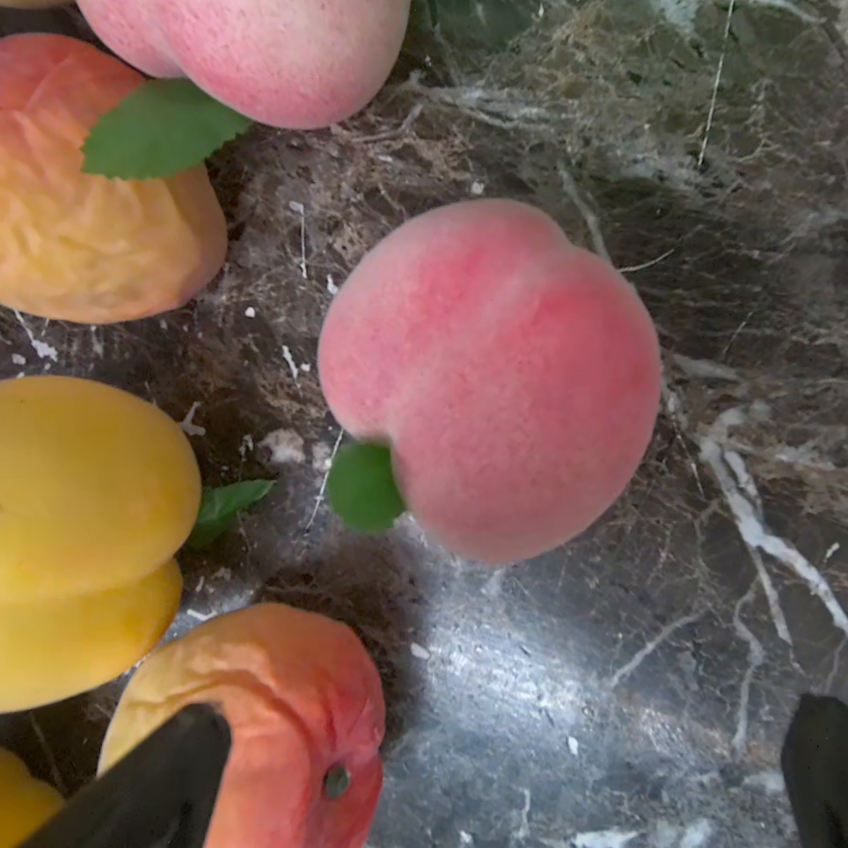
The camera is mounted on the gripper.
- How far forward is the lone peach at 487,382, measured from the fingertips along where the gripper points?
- Estimated 4.4 centimetres.
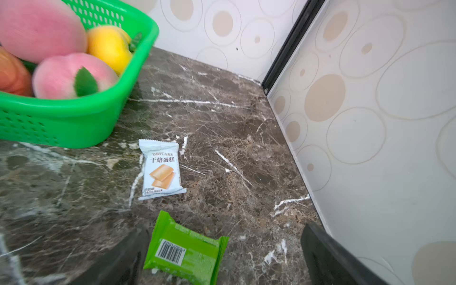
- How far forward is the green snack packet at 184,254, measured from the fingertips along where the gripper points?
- Estimated 3.4 centimetres.
